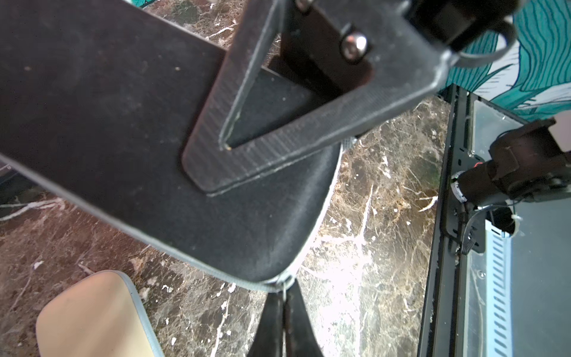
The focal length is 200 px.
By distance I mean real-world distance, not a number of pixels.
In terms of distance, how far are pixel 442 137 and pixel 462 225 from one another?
19.0cm

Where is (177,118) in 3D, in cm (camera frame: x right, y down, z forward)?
(-4.1, -2.0, 8.0)

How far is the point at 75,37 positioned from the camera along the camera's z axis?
0.09 meters

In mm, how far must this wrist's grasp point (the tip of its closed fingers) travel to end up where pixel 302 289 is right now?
199

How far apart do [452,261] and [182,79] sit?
1.406 feet

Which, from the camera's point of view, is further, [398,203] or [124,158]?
[398,203]

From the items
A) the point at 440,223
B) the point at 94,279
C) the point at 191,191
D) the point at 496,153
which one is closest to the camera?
the point at 191,191

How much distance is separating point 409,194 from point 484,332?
0.20 meters

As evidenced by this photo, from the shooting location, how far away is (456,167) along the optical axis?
393mm

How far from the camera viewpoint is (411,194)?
0.36 meters

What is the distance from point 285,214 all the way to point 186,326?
246 mm

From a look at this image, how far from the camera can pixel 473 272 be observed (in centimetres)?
31.4

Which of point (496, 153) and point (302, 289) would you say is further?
point (496, 153)

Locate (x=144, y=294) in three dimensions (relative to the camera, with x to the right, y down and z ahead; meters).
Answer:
(-0.161, 0.135, 0.237)

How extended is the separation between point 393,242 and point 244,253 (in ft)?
1.06

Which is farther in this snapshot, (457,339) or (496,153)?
(496,153)

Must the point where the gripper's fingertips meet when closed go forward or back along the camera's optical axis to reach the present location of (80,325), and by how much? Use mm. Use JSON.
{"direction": "forward", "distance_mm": 89}

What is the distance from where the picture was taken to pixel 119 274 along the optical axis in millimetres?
214

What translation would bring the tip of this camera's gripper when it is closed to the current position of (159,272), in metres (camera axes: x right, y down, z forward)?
(-0.149, 0.065, 0.153)

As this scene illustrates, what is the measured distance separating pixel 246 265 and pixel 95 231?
11.58 inches

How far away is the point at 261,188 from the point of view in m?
0.07

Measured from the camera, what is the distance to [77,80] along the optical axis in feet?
0.27

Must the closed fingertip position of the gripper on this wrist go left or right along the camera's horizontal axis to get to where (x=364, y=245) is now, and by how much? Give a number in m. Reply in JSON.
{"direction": "right", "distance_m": 0.129}

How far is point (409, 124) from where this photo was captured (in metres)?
0.44

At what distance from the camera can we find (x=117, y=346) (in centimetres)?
18.3

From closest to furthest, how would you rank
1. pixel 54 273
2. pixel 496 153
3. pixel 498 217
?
pixel 54 273
pixel 496 153
pixel 498 217

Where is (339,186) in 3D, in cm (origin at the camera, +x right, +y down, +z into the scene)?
(10.1, 2.1, 34.2)
